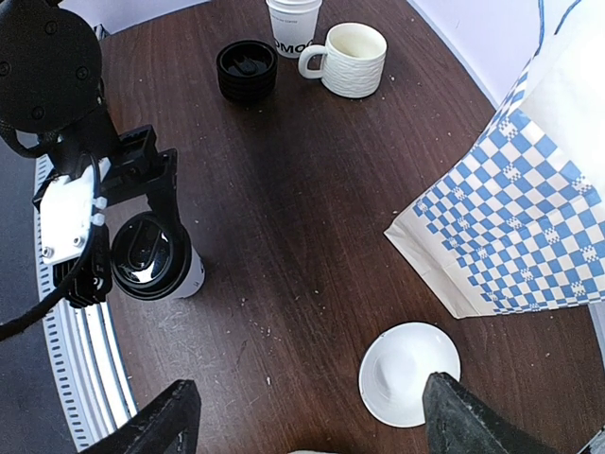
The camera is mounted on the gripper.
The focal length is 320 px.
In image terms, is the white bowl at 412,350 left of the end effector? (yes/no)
No

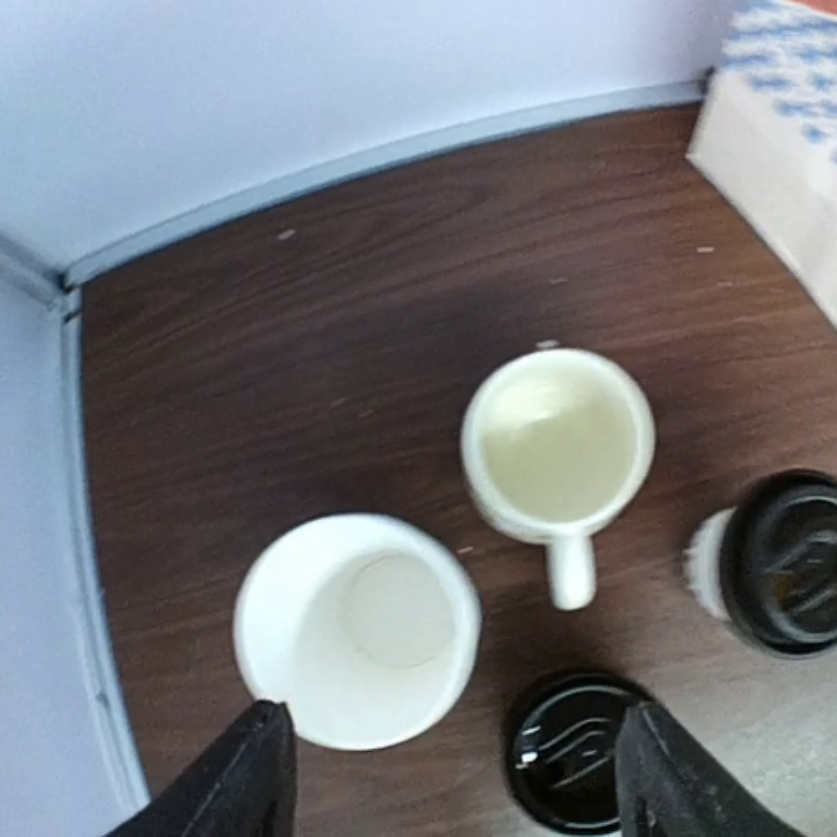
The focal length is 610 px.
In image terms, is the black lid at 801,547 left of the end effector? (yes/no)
No

